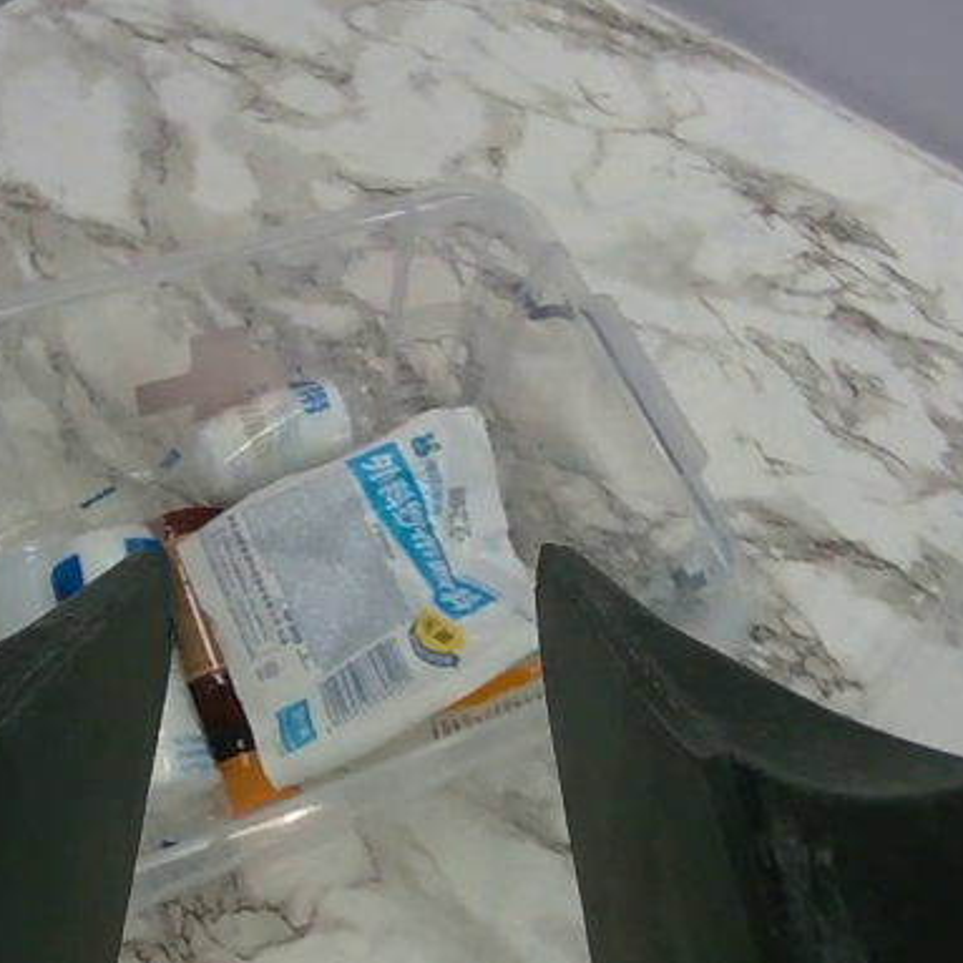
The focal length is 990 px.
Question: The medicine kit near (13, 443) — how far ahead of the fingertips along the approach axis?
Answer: 0.135 metres.

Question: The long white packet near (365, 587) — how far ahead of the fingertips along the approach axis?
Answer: 0.086 metres.

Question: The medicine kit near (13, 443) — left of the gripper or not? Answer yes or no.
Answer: Yes.

